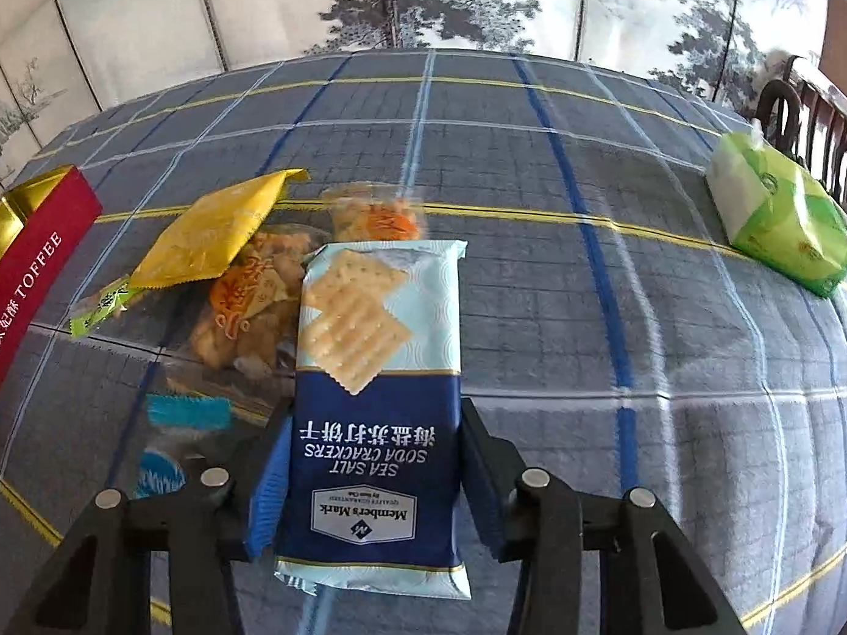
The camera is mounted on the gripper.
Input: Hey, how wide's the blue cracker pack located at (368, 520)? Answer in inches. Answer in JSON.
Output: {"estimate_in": 1.9}
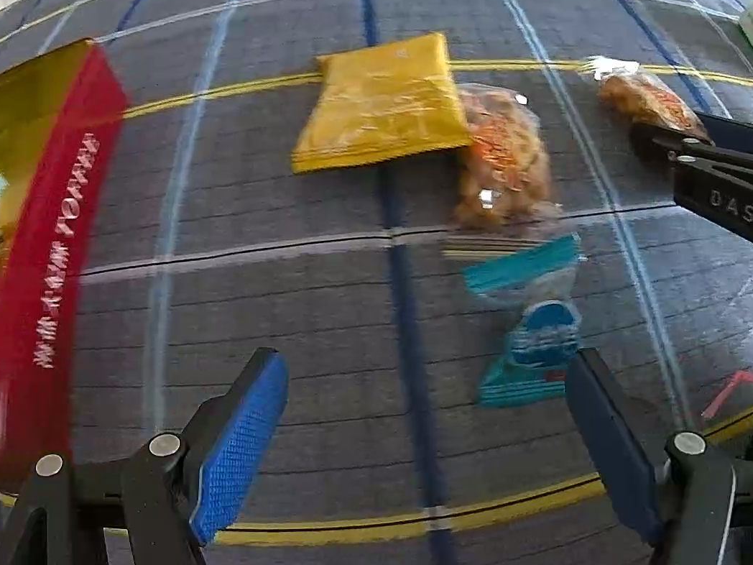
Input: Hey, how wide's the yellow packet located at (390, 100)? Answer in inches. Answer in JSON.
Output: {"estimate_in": 2.6}
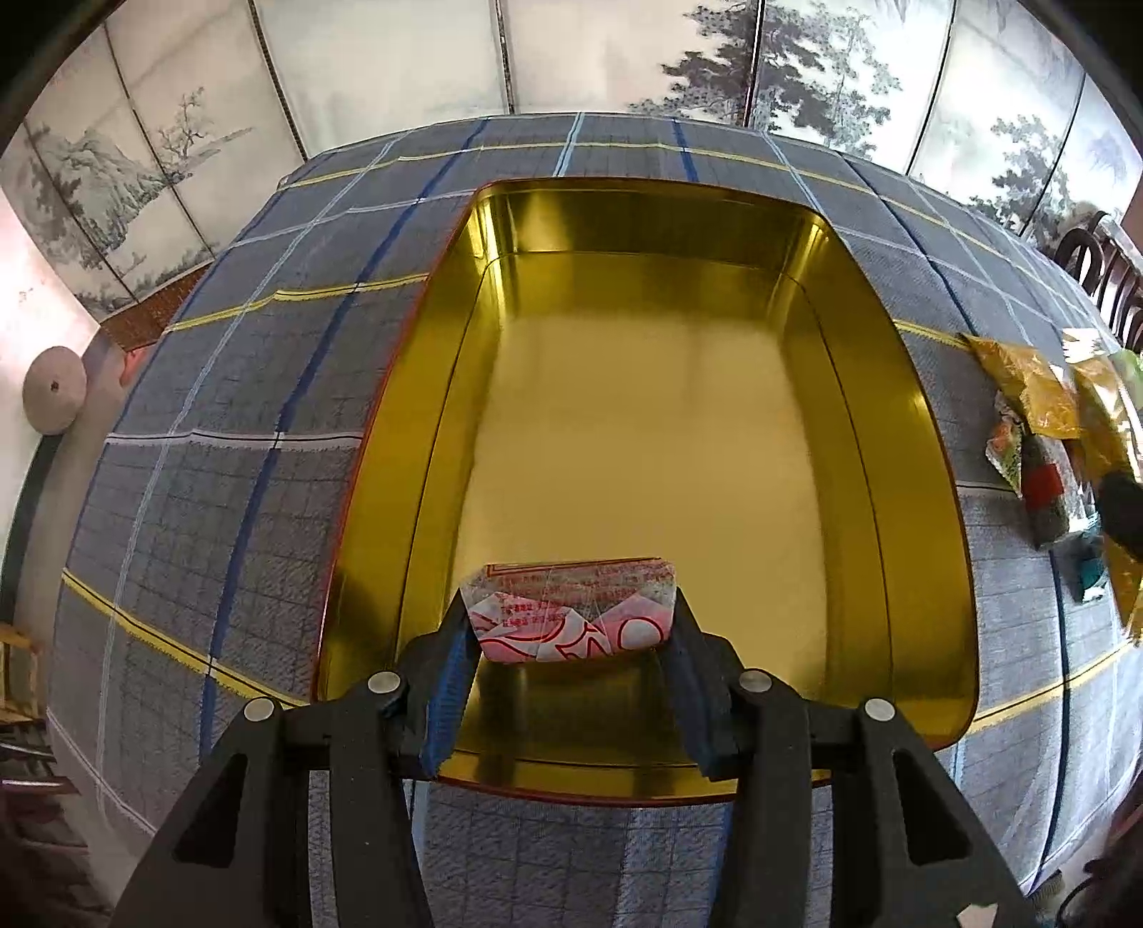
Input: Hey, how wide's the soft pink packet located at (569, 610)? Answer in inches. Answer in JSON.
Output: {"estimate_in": 0.9}
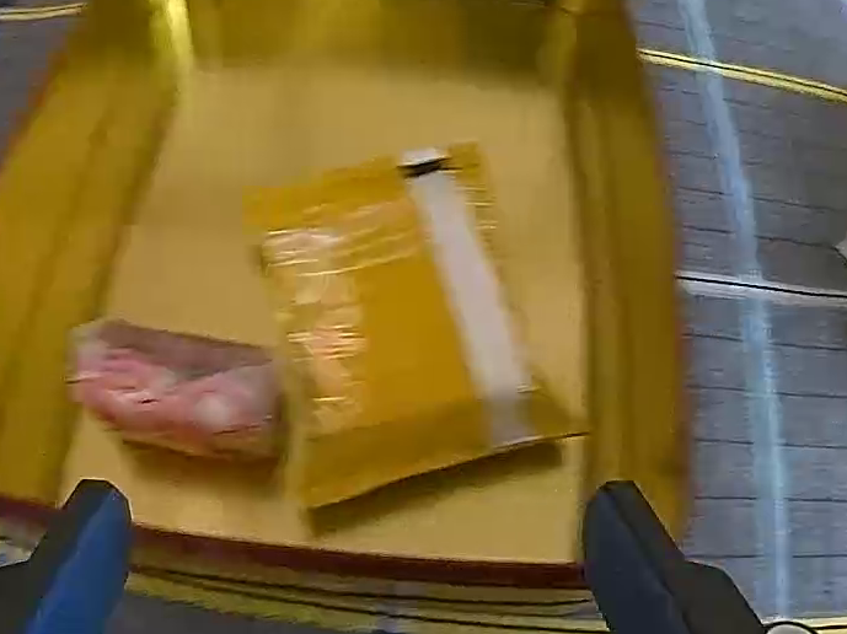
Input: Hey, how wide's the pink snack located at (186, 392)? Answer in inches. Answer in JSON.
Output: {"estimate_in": 1.1}
